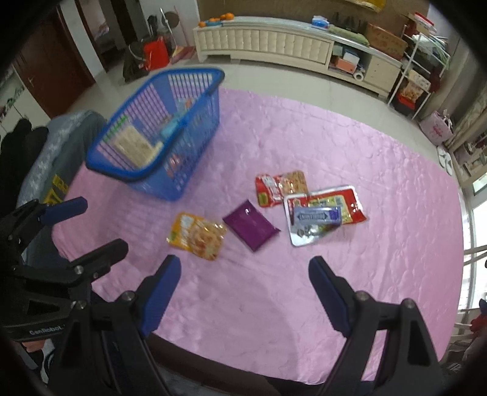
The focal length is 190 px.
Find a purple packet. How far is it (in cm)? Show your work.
Location: (249, 224)
Edge pixels: (235, 209), (266, 240)
Size in the image = sqrt((266 - 235)^2 + (240 - 209)^2) = 44 px
Actual size: about 6.9 cm
Depth = focal length * actual size / size in the image = 190 * 6.9 / 44 = 29.8 cm
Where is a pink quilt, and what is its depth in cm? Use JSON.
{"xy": [249, 311], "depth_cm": 24.2}
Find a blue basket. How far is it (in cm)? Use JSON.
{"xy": [158, 100], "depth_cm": 33.5}
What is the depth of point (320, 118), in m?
0.375
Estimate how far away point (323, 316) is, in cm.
23.1
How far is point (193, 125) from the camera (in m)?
0.251
